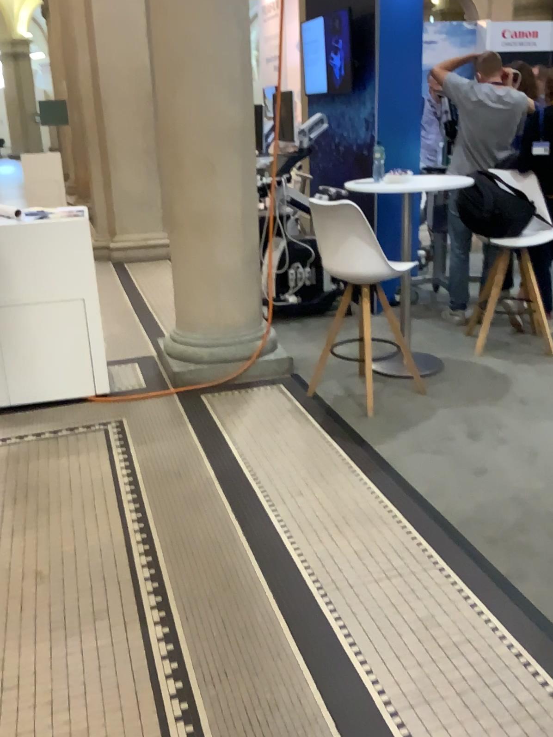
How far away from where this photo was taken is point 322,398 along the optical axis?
4057 millimetres

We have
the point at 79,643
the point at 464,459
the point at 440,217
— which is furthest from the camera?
the point at 440,217

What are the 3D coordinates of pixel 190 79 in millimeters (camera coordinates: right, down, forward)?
(-448, -1513, 3848)

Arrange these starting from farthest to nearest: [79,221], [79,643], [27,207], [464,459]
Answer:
[27,207] → [79,221] → [464,459] → [79,643]

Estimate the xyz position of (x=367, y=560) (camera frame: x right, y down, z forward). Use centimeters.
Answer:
(31, 66, 258)

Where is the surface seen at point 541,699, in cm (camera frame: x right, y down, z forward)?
(69, 86, 195)

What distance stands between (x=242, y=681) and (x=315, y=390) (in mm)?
2265

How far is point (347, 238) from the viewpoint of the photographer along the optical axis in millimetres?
3588

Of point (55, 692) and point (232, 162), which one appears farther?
point (232, 162)

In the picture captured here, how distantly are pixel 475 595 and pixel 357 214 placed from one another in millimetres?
1936

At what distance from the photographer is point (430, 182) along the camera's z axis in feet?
13.0

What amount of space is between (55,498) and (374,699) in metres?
1.65

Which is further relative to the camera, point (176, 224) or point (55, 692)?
point (176, 224)

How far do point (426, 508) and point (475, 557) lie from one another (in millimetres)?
361

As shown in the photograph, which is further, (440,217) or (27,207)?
(440,217)

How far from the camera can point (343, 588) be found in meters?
2.43

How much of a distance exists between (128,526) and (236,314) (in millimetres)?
1778

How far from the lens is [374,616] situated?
7.52 feet

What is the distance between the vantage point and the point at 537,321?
4618mm

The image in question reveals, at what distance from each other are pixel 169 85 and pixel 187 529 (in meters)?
2.34

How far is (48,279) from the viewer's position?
153 inches

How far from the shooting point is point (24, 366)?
3.97 m

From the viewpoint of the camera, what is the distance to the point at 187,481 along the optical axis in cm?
319
